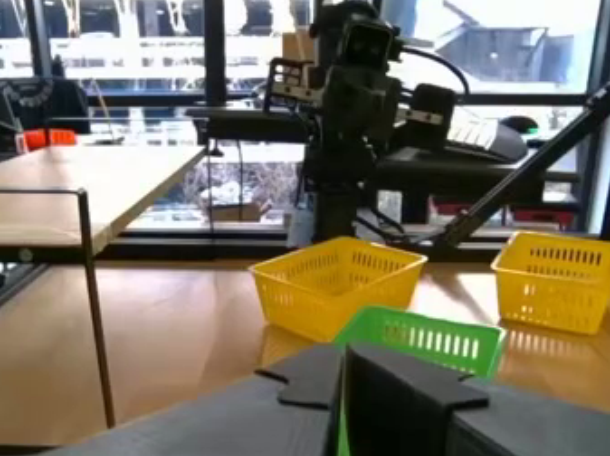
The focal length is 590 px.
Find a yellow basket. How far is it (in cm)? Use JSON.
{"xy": [346, 274], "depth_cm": 70.6}
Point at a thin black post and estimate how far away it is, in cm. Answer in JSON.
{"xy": [80, 198], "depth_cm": 34.3}
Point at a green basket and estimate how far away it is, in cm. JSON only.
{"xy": [455, 344], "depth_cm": 49.6}
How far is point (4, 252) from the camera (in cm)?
36.5
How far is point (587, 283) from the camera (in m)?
0.599
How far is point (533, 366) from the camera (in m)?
0.534
